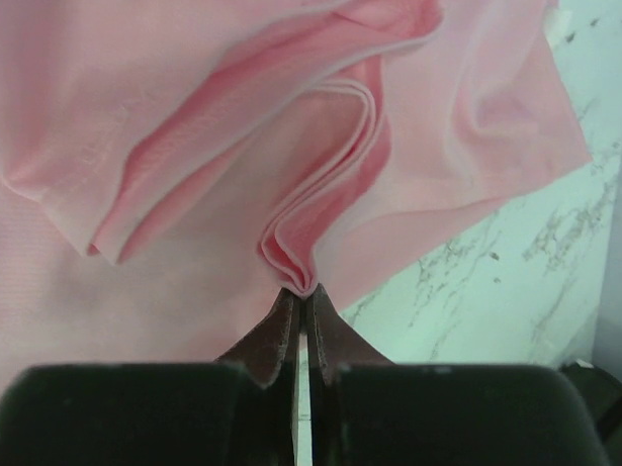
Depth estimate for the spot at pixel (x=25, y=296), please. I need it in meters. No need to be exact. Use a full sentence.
The camera is separated from the spot at pixel (x=25, y=296) by 0.13 m.
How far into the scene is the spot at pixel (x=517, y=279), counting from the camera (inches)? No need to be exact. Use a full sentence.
The estimated depth of the spot at pixel (x=517, y=279) from the camera is 13 in.
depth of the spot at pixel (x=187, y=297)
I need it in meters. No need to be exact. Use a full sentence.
The camera sees the spot at pixel (x=187, y=297) at a depth of 0.16 m.
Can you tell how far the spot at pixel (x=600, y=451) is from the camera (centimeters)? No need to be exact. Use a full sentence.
Measured from the camera, the spot at pixel (x=600, y=451) is 3 cm away.
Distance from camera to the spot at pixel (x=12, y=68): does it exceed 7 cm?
Yes.
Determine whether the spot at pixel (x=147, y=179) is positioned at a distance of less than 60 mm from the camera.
No.
